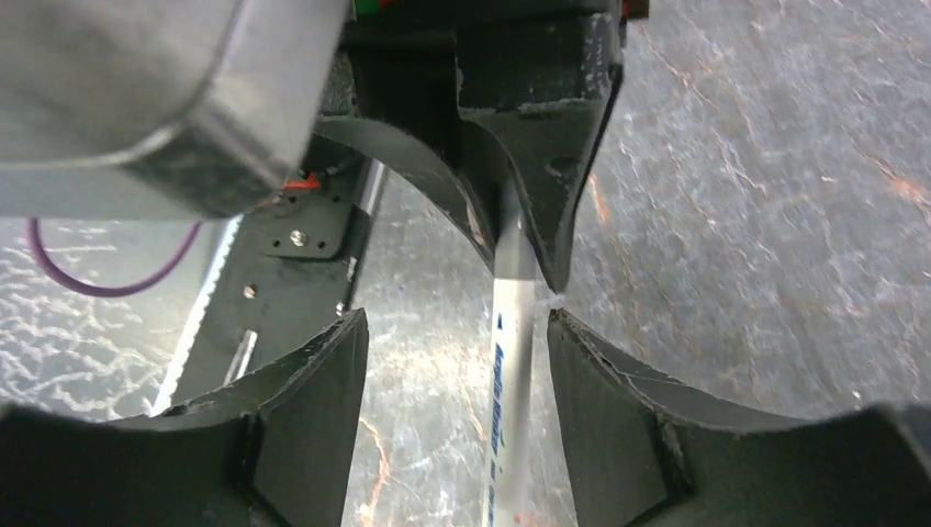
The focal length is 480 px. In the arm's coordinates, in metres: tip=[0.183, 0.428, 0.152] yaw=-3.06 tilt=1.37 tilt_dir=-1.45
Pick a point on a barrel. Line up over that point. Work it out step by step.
Barrel: at (511, 374)
Spot straight below the gripper: (458, 318)
Offset right in the image ≈ 0.015 m
Offset up in the image ≈ -0.017 m
Image right, in the arm's axes = (cos(yaw), sin(yaw)) = (cos(-3.06), sin(-3.06)) = (-0.997, -0.082)
Image up, in the arm's axes = (-sin(yaw), cos(yaw)) = (0.082, -0.997)
Move = offset right * image right + offset up * image up = 0.015 * (-0.997, -0.082) + (-0.017) * (0.082, -0.997) = (-0.016, 0.016) m
Target = tip + move = (0.183, 0.428) + (-0.016, 0.016) = (0.167, 0.444) m
Length of the move = sqrt((-0.016)^2 + 0.016^2) = 0.023 m
Lined up before moving (within 0.02 m)? 0.023 >= 0.02, so no
